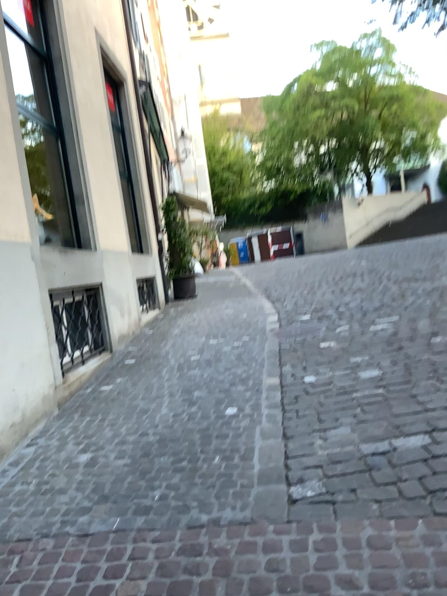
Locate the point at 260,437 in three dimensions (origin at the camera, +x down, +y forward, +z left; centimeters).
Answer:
(90, 305, -24)

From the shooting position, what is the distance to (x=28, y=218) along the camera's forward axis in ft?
13.1

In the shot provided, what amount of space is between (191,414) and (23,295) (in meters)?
1.57

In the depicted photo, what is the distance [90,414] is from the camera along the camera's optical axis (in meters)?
3.94

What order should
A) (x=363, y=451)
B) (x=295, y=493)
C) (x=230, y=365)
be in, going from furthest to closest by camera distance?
1. (x=230, y=365)
2. (x=363, y=451)
3. (x=295, y=493)

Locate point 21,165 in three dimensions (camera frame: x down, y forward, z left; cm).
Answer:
(-103, 403, 164)

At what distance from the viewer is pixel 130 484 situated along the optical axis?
2695mm

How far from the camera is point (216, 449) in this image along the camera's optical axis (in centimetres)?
297

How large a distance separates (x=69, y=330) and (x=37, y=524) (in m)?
2.49

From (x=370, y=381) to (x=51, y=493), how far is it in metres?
2.31

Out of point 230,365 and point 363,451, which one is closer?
point 363,451

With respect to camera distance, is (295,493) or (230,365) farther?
(230,365)

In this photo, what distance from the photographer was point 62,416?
3.97 metres

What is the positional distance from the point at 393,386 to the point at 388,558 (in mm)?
1818

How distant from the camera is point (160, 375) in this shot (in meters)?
4.77

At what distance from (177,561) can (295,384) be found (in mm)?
2094

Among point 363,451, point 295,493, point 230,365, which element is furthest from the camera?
point 230,365

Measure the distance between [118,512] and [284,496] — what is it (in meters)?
0.82

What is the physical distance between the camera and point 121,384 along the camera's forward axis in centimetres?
465

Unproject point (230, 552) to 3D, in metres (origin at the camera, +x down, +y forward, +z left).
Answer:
(1.07, 2.03, -0.03)

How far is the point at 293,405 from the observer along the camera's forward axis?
349cm

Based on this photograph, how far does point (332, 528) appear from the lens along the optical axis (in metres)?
2.06
